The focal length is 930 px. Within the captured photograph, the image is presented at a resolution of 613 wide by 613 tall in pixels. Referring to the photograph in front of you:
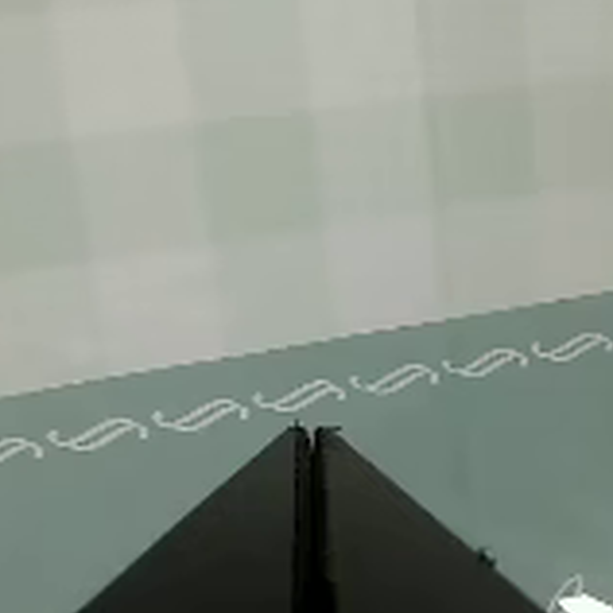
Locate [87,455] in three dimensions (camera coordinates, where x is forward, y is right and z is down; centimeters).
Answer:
(31.2, -7.3, 5.0)

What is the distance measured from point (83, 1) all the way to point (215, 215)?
76 millimetres

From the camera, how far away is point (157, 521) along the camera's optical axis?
32.1 centimetres

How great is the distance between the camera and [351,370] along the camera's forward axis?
327mm

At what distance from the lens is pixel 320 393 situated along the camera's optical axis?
1.071 feet

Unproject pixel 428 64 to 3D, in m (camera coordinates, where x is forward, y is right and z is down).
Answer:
(0.313, 0.041, -0.082)

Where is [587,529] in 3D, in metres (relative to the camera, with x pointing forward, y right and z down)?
(0.358, 0.109, 0.087)

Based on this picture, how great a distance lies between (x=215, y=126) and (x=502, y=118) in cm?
10.0

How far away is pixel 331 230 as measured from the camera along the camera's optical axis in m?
0.316

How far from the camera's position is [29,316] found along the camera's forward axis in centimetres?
30.0

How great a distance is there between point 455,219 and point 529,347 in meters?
0.056

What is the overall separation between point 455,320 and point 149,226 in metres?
0.113

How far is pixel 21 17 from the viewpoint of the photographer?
0.284 meters

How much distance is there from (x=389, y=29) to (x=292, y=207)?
2.63 inches

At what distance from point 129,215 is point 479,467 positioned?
0.512ft

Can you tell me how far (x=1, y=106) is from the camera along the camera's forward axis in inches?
11.30

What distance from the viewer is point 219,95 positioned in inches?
11.82

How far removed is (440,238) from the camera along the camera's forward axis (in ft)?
1.068
